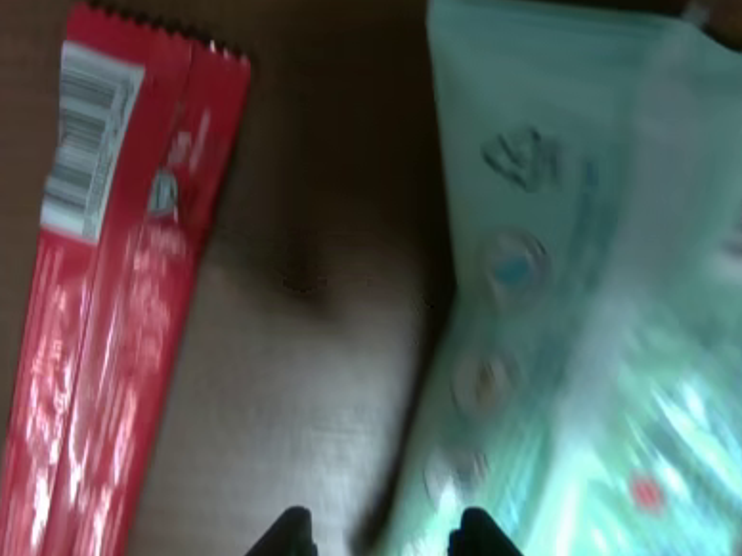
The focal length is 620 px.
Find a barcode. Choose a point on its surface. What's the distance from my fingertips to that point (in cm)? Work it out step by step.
Where the fingertips would meet: at (371, 544), depth ≈ 9.5 cm
Barcode: at (98, 81), depth ≈ 11.1 cm
Forward = object depth - fingertip depth = 11.1 - 9.5 = 1.6 cm
Right of the fingertips ≈ -4.9 cm
Down from the fingertips ≈ -7.7 cm
Distance = sqrt(forward^2 + right^2 + down^2) = sqrt(1.6^2 + (-4.9)^2 + (-7.7)^2) = 9.3 cm
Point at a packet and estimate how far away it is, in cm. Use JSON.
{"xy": [672, 163], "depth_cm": 9.7}
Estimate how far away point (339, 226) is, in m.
0.124
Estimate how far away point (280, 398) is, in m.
0.134
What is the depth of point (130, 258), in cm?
11.7
